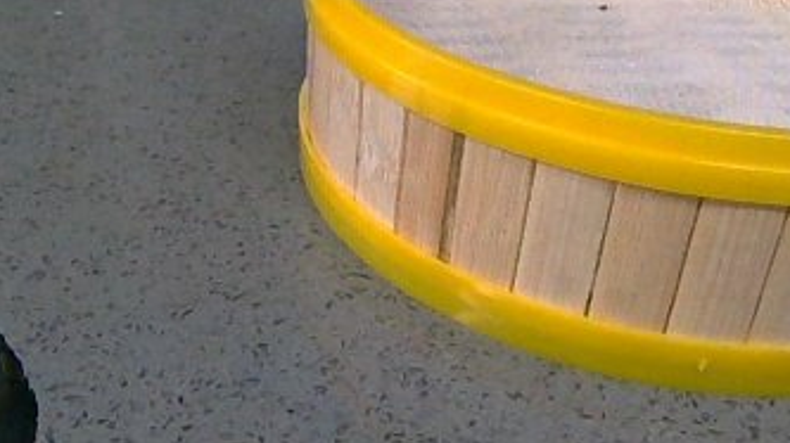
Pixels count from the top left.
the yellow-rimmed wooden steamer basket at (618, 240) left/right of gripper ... right
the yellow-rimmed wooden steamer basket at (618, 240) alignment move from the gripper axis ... 2.0 inches right; 1.6 inches down
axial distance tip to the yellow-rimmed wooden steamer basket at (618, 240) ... 3.7 inches
